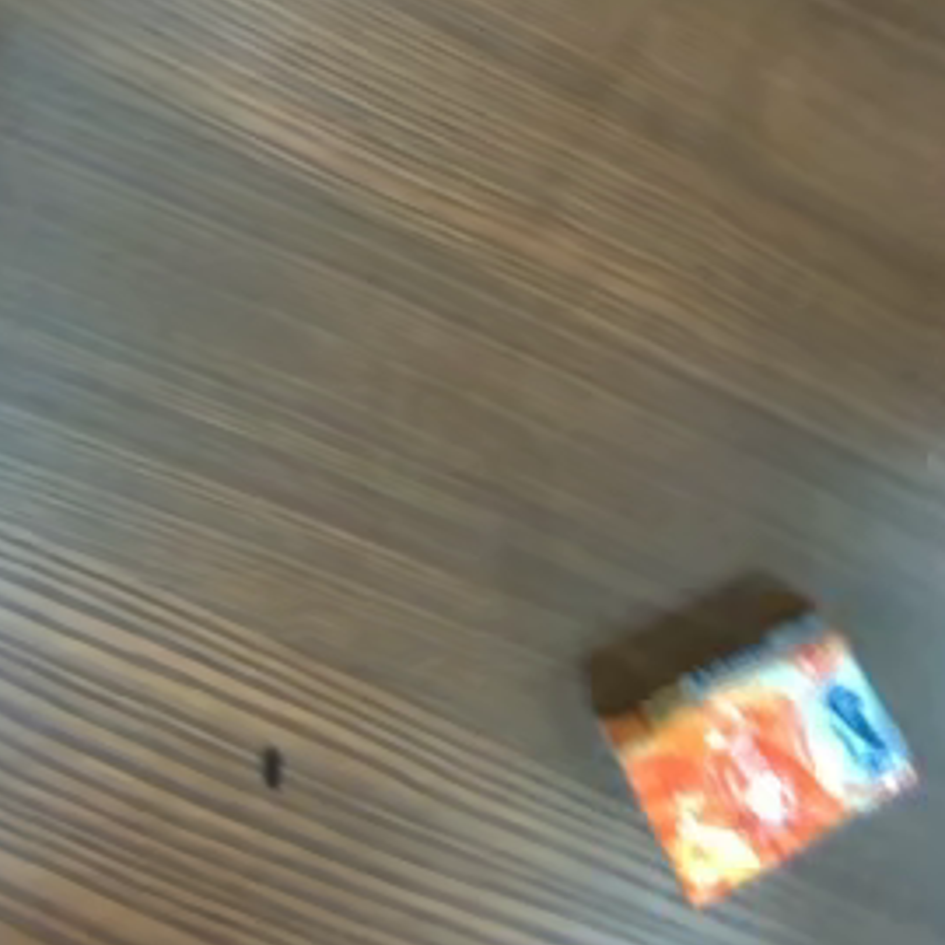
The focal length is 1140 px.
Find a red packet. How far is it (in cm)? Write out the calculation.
Position in the image: (764, 747)
Edges: (648, 816), (873, 694)
Apparent size = sqrt((873 - 648)^2 + (816 - 694)^2) = 256 px
True size ≈ 7.0 cm
Distance from the camera = focal length * true size / apparent size = 1140 * 7.0 / 256 = 31.2 cm
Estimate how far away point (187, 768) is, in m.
0.321
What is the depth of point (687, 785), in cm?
30.5
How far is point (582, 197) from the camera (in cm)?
30.5
